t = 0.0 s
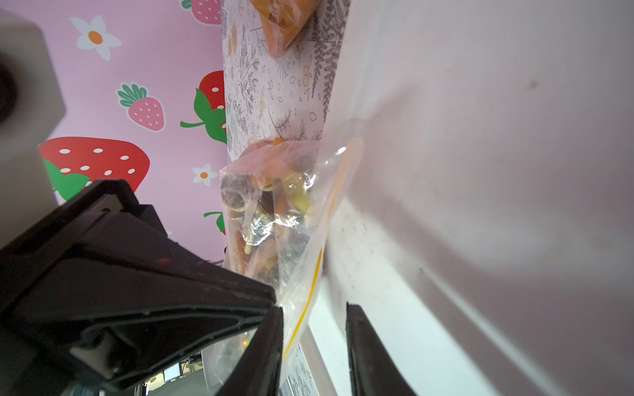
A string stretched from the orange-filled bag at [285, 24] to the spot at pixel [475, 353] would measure 18.4 cm.
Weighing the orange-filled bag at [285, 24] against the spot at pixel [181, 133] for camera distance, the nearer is the orange-filled bag at [285, 24].
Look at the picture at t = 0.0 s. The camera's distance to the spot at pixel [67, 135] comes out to 44.0 cm.
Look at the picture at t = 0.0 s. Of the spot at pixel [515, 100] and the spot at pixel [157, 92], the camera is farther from the spot at pixel [157, 92].
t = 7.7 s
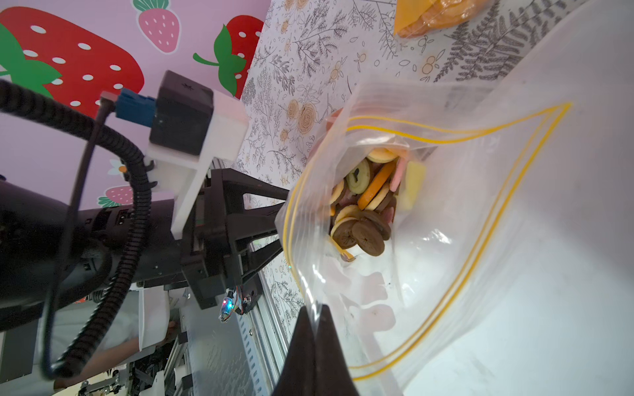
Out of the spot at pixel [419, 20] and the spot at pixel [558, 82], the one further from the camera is the spot at pixel [419, 20].
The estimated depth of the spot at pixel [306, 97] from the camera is 31.4 cm.
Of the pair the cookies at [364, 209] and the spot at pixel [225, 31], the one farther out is the spot at pixel [225, 31].
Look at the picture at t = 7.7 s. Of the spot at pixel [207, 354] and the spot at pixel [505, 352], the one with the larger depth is the spot at pixel [207, 354].
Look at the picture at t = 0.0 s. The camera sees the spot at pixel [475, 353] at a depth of 8.0 cm.
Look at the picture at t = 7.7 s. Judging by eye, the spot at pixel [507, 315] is 13.9 cm from the camera.
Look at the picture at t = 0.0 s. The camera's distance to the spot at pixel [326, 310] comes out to 17.6 cm.
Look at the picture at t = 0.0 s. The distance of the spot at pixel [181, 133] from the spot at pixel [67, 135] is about 19.8 cm.
